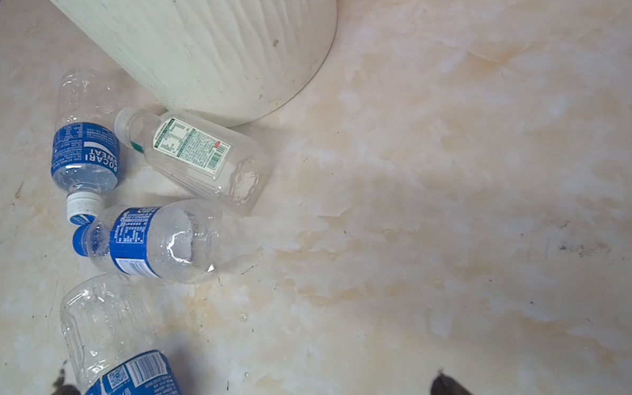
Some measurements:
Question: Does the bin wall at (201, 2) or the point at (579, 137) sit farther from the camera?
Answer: The point at (579, 137)

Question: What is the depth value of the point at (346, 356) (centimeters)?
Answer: 26.2 centimetres

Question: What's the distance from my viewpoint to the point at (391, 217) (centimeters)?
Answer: 29.2 centimetres

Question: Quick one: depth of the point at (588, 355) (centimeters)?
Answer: 24.2 centimetres

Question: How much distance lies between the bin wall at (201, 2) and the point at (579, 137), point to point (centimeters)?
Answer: 27.6 centimetres

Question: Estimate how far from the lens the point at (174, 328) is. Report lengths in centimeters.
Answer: 29.2 centimetres

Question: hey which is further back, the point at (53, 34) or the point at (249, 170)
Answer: The point at (53, 34)

